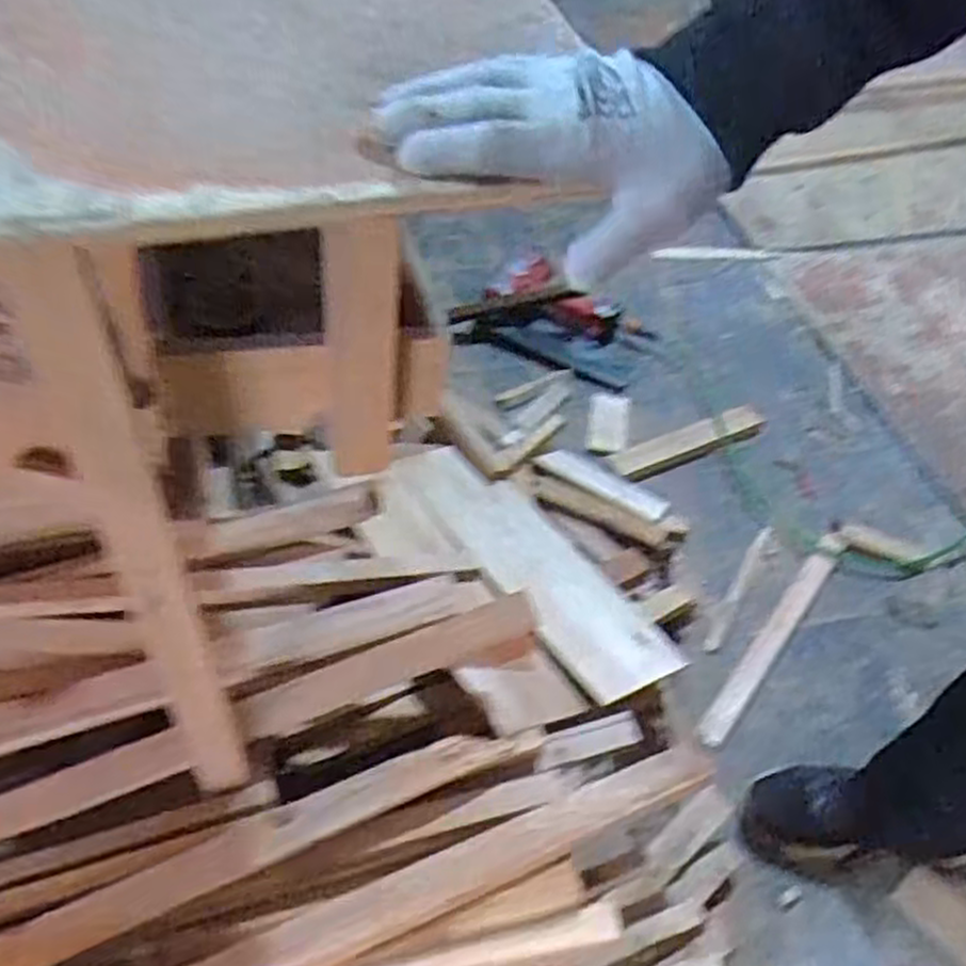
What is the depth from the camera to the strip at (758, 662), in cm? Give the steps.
Edge pixels: (823, 554), (704, 745)
True size across the line of sight ≈ 30.8 cm
Size in the image = √((823 - 704)² + (745 - 554)²) = 225 px
Focal length ≈ 850 px
Depth = focal length · true size / size in the image = 850 · 30.8 / 225 = 116.4 cm
